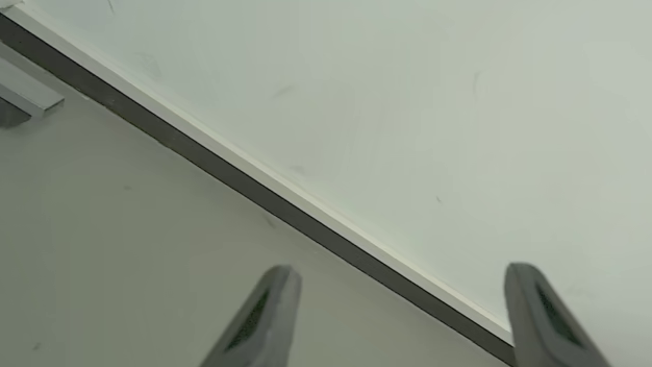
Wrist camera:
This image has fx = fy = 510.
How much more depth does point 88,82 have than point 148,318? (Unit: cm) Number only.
19.8
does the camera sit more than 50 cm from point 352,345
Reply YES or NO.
YES.
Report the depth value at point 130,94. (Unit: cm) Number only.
80.2
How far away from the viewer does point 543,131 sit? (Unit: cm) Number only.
67.6
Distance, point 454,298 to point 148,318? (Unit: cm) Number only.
48.7
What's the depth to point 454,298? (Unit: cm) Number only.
84.1
